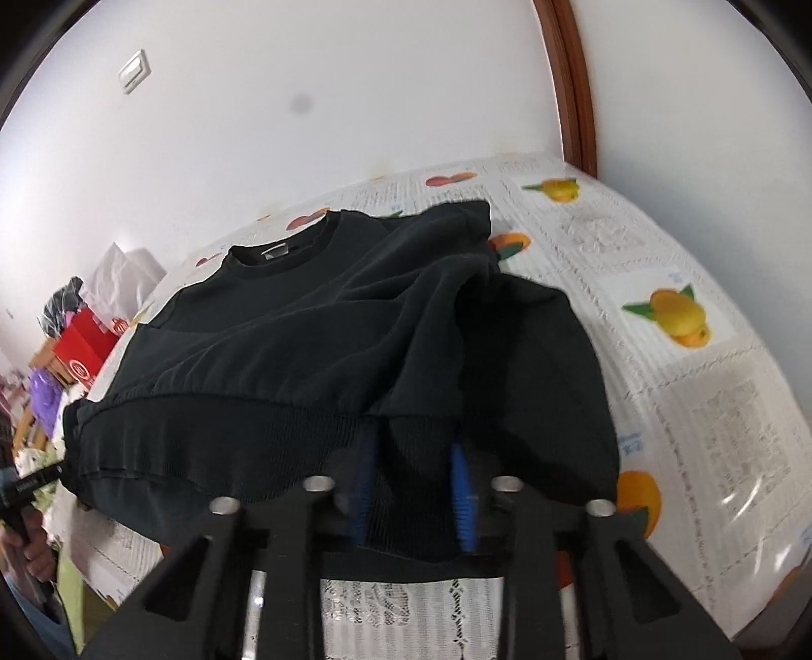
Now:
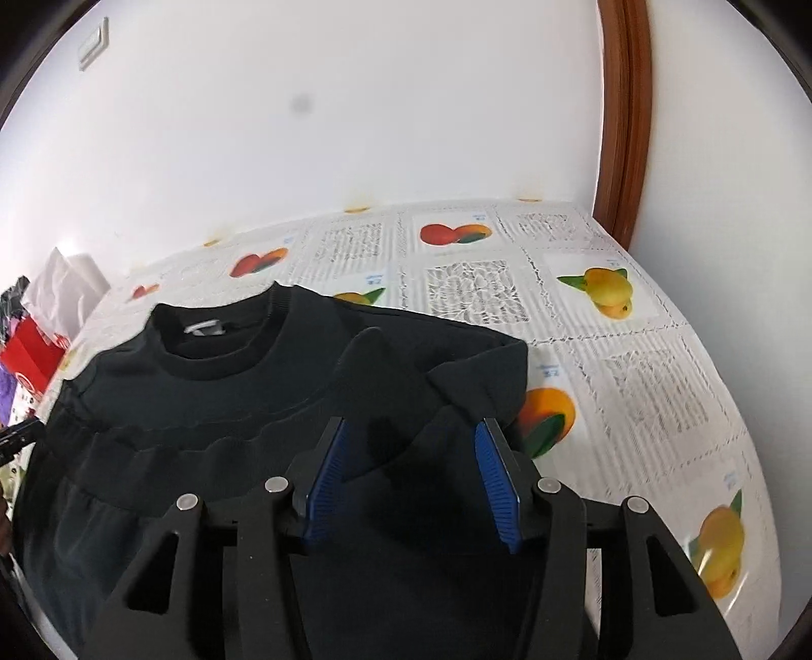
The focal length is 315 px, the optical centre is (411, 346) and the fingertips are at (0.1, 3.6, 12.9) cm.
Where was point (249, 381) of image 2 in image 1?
[313, 262]
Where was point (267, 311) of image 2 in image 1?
[324, 224]
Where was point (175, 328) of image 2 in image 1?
[249, 259]
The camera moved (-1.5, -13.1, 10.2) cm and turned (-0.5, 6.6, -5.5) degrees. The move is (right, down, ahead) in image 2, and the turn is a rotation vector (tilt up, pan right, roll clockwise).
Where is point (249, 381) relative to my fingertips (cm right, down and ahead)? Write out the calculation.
Match in image 1: (313, 262)
Lens distortion: too large to triangulate
Depth by eye ≈ 20.7 cm
Right of the camera ≈ -11.9 cm
Down from the camera ≈ 2.6 cm
Offset = (right, down, depth) - fingertips = (-11.9, 2.6, 20.7) - (0.1, 3.6, 12.9) = (-12.0, -1.0, 7.8) cm
Would the fingertips close on that exact spot? no
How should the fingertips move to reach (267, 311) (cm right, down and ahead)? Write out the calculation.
Match in image 1: (324, 224)
Lens distortion: too large to triangulate
Depth by eye ≈ 24.9 cm
Right of the camera ≈ -12.4 cm
Down from the camera ≈ -2.9 cm
Offset = (right, down, depth) - fingertips = (-12.4, -2.9, 24.9) - (0.1, 3.6, 12.9) = (-12.5, -6.5, 12.0) cm
Would the fingertips close on that exact spot? no
